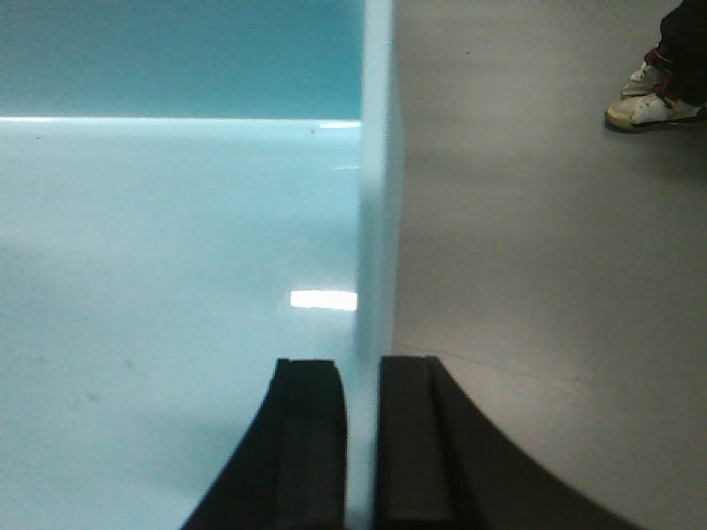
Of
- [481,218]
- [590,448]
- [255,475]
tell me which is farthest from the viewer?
[481,218]

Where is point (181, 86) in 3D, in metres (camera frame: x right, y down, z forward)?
(-0.076, -0.071, 0.242)

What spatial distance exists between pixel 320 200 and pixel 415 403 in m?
0.175

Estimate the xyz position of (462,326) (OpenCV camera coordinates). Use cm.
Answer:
(26.5, 19.4, 134.9)

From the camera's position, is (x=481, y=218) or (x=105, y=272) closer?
(x=105, y=272)

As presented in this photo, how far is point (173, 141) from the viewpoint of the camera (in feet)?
0.857

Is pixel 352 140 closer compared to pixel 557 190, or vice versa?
pixel 352 140

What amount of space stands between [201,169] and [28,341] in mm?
108

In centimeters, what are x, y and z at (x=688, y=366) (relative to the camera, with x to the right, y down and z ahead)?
(75.8, 27.0, 125.7)

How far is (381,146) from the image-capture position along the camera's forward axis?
5.00 inches

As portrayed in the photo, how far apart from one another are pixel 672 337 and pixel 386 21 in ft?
4.598

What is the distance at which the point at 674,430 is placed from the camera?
46.11 inches

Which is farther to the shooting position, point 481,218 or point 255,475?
point 481,218

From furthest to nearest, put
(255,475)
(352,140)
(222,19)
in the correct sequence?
(352,140) > (222,19) > (255,475)

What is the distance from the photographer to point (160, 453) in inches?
8.87

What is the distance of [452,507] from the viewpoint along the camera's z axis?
0.070 m

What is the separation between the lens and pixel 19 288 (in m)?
0.246

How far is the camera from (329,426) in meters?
0.091

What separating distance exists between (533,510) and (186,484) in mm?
188

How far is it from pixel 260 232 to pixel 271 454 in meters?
0.177

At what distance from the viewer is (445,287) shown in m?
1.408

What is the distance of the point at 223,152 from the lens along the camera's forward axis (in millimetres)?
263

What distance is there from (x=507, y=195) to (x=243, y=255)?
4.647 ft
